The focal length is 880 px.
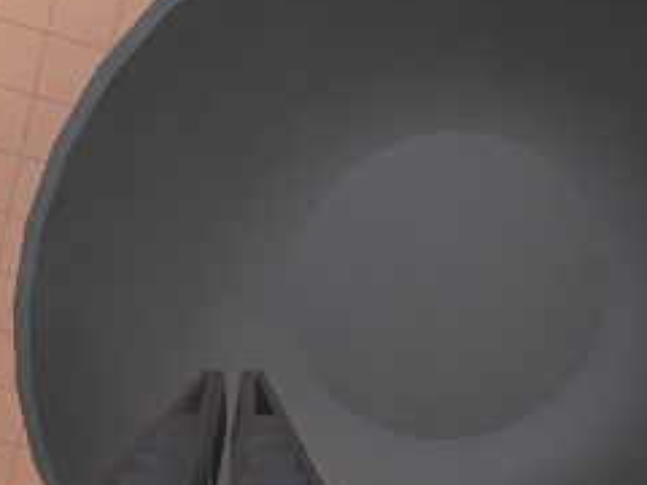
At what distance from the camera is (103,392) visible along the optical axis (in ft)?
0.62

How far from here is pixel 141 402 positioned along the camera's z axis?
7.77 inches

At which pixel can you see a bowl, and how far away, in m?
(521, 265), 0.216 m

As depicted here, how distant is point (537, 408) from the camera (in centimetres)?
22.5

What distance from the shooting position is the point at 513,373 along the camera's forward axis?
22.3 centimetres

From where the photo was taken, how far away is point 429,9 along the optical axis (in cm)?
18.7
